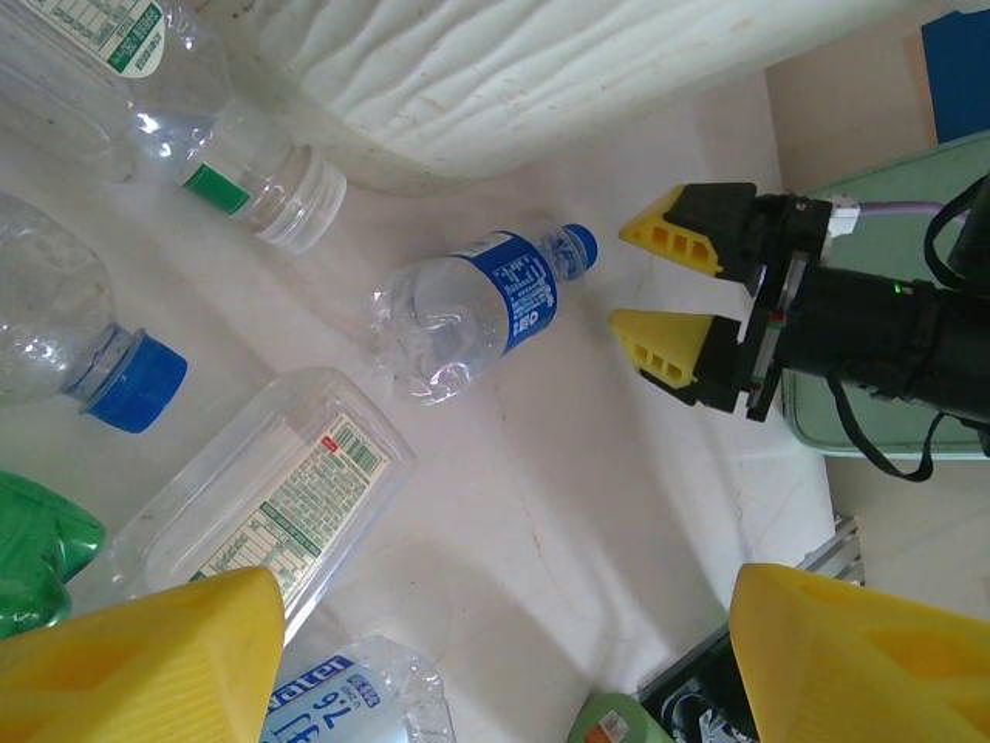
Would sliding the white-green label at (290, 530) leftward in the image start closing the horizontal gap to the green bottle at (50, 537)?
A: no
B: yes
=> B
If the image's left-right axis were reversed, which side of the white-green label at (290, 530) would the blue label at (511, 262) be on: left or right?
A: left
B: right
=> A
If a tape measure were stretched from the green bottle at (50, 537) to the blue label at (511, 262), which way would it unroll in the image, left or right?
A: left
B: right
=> B
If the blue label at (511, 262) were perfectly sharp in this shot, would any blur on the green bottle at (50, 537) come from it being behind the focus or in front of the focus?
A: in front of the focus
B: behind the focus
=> A
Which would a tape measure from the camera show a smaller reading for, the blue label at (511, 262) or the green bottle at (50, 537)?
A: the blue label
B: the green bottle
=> B
